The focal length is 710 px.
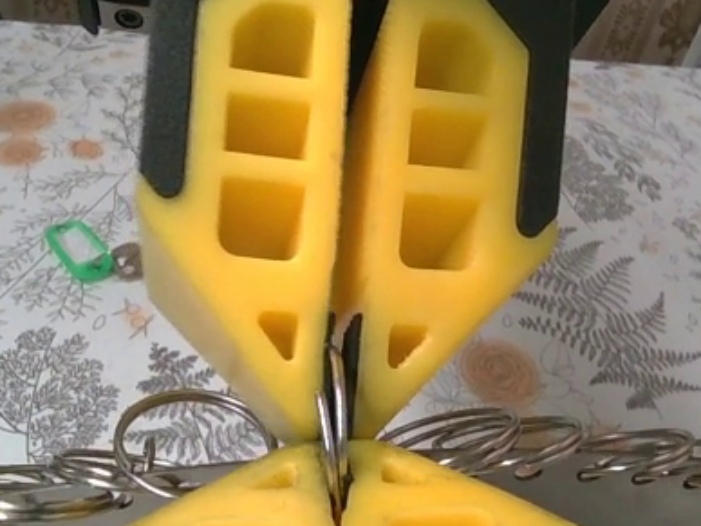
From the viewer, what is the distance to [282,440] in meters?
0.096

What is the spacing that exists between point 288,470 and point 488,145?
0.049m

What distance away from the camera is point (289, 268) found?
0.088 metres

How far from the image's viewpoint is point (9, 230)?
0.362 meters

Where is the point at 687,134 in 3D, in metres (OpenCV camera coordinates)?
(0.270, -0.103, 0.566)

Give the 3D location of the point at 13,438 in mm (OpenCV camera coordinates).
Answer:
(-133, 69, 277)

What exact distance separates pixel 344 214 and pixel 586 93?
553 mm

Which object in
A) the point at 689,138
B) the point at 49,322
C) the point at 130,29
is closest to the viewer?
the point at 130,29

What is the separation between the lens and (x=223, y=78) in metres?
0.087

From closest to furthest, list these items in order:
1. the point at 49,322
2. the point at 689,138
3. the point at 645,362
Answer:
the point at 49,322
the point at 645,362
the point at 689,138

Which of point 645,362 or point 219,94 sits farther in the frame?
point 645,362

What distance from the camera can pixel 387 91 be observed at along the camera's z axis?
3.63 inches

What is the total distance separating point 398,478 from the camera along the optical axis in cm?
8.2

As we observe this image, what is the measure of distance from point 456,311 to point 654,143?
514 mm

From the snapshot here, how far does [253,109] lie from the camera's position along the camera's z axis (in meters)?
0.090

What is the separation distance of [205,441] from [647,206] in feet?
1.104

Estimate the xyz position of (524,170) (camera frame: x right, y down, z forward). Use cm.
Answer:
(2.4, -1.3, 9.6)

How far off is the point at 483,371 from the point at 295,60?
0.269 m

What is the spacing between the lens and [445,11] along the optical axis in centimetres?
9.4

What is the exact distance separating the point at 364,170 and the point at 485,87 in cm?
2.0

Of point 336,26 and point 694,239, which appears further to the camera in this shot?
point 694,239

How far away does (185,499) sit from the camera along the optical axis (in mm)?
76

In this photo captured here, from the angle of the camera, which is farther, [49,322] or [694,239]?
[694,239]
